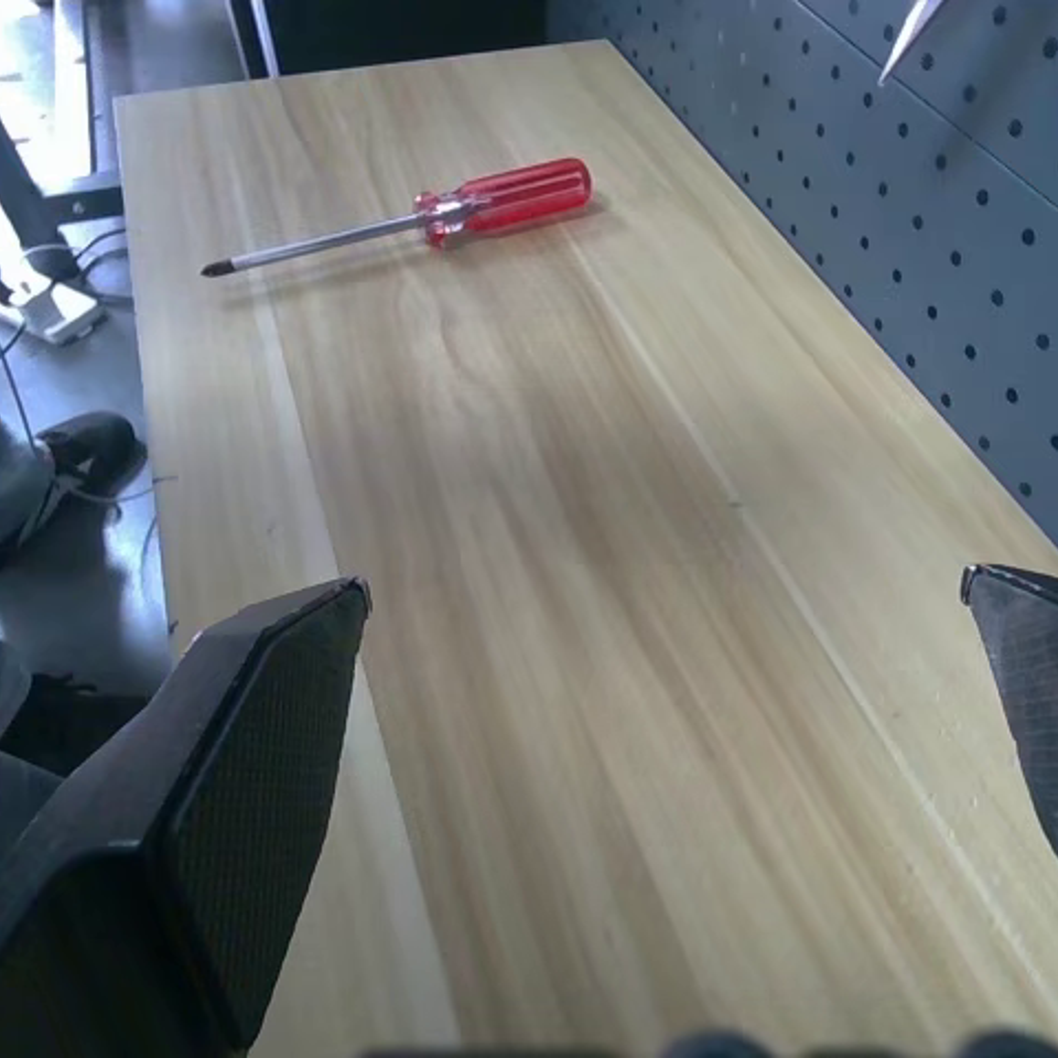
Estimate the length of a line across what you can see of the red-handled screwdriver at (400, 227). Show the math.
Real span ≈ 18.0 cm
Edges: (212, 277), (589, 178)
Span in the image = √((589 - 212)² + (277 - 178)²) = 390 px
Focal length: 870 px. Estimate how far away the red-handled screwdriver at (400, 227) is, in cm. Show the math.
Depth = focal length × real span / span in the image = 870 × 18.0 / 390 = 40.2 cm
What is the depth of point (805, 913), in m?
0.226
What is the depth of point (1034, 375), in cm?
29.1
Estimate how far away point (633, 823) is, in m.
0.238
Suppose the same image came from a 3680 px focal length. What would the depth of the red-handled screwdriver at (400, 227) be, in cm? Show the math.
Depth = focal length × real span / span in the image = 3680 × 18.0 / 390 = 169.8 cm
